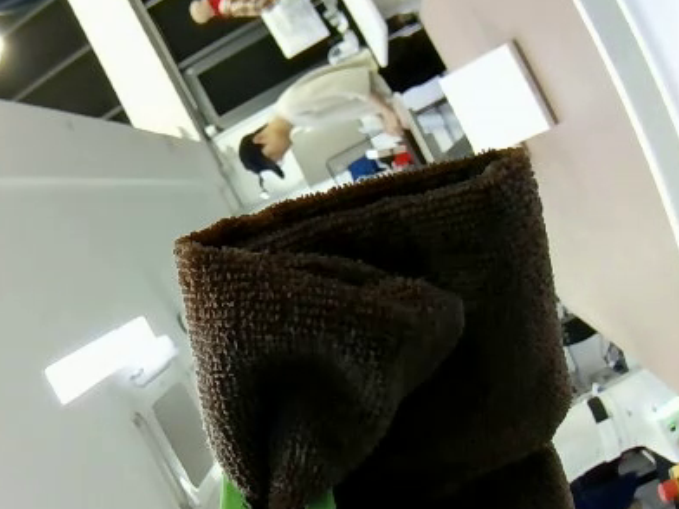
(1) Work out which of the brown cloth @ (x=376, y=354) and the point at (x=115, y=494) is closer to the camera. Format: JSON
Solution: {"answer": "brown cloth @ (x=376, y=354)"}
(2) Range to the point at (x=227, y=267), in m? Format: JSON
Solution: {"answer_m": 0.12}
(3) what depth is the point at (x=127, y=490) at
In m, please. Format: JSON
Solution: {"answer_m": 2.53}
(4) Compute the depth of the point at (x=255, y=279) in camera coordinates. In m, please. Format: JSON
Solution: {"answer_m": 0.12}
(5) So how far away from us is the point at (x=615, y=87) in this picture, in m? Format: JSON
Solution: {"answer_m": 0.48}
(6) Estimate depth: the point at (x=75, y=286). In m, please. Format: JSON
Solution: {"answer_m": 2.89}
